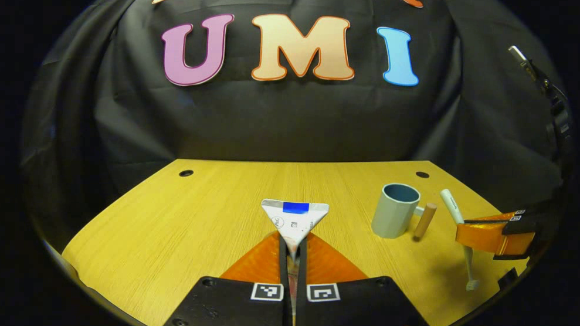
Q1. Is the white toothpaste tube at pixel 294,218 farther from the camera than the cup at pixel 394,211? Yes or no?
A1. no

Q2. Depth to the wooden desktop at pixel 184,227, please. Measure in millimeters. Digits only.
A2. 324

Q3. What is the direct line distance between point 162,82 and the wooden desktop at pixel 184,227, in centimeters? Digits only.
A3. 58.4

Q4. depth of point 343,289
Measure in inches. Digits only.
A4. 2.6

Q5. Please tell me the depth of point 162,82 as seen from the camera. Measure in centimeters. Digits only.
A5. 51.7

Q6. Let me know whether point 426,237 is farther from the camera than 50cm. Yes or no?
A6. no

